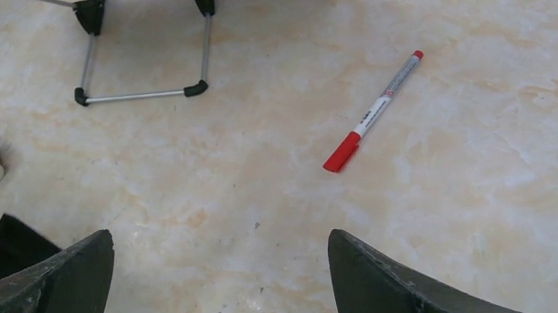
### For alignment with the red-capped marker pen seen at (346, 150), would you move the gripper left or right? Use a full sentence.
With the gripper as reference, the red-capped marker pen seen at (346, 150) sits to the right.

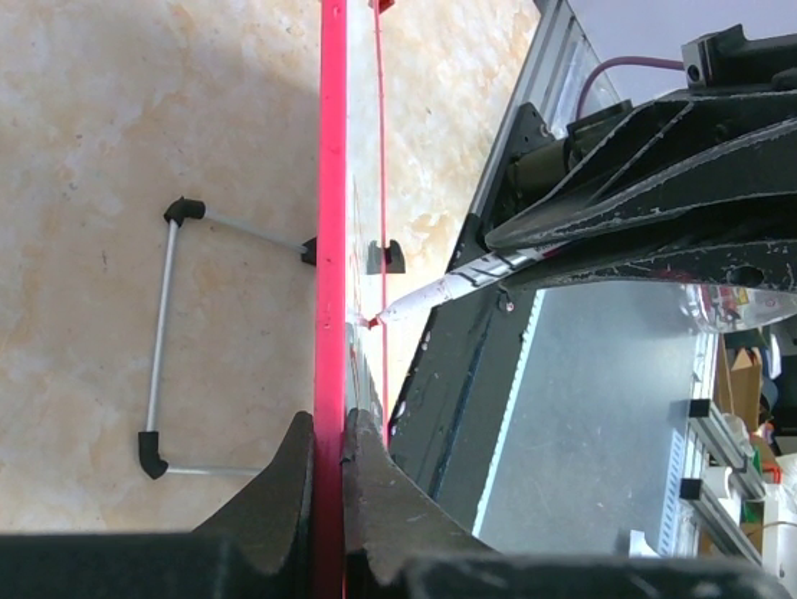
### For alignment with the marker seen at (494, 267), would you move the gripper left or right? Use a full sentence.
With the gripper as reference, the marker seen at (494, 267) sits to the right.

